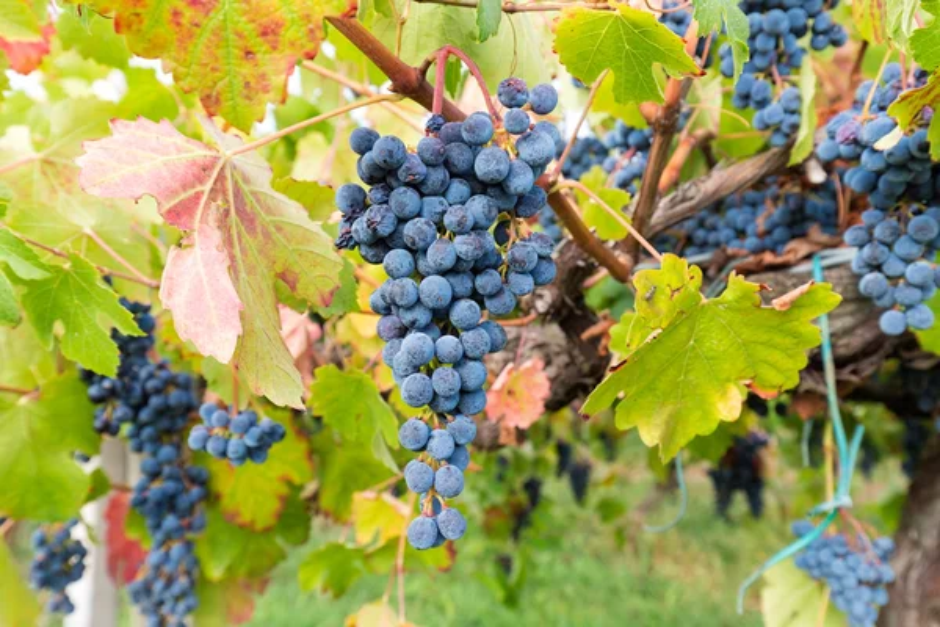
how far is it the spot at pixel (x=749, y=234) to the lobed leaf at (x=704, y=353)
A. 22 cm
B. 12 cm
A

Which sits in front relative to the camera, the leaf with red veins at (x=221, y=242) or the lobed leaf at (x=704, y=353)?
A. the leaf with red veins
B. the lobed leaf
A

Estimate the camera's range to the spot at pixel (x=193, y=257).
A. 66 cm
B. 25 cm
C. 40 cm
C

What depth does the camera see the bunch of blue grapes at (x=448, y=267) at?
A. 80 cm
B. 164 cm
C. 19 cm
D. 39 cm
D

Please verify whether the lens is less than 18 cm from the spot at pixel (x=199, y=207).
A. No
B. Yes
A

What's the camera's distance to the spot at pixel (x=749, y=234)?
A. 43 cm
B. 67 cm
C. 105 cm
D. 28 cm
B

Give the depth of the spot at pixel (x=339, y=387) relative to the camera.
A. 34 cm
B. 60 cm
B

